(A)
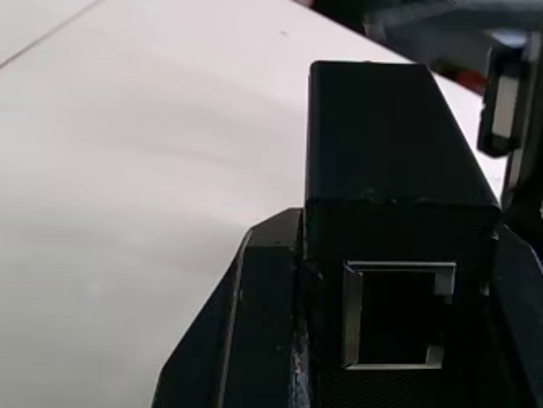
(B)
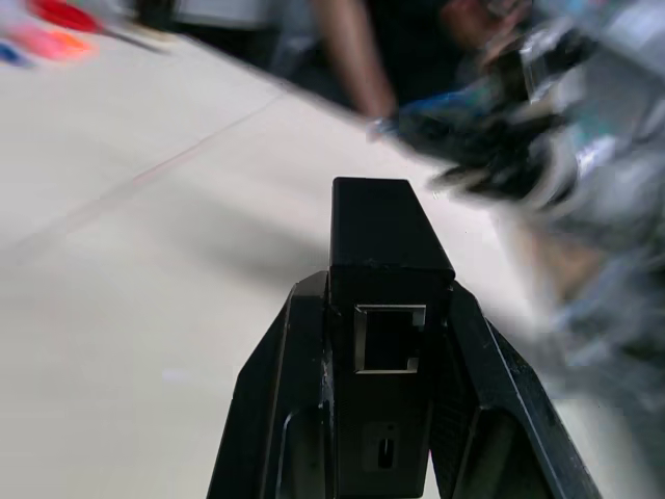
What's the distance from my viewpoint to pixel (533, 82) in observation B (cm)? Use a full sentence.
The z-distance from the camera to pixel (533, 82) in observation B is 25.1 cm.
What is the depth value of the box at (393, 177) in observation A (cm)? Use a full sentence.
The camera is separated from the box at (393, 177) in observation A by 7.8 cm.
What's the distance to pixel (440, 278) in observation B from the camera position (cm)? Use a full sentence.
From the lens, pixel (440, 278) in observation B is about 6.9 cm away.
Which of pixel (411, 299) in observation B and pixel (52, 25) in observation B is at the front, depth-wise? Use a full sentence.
In the comparison between pixel (411, 299) in observation B and pixel (52, 25) in observation B, the closer to the camera is pixel (411, 299) in observation B.
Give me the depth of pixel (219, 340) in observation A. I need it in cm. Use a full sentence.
Pixel (219, 340) in observation A lies at roughly 7.1 cm from the camera.
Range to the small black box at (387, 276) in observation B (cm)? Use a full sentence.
Looking through the camera, the small black box at (387, 276) in observation B is about 6.8 cm away.
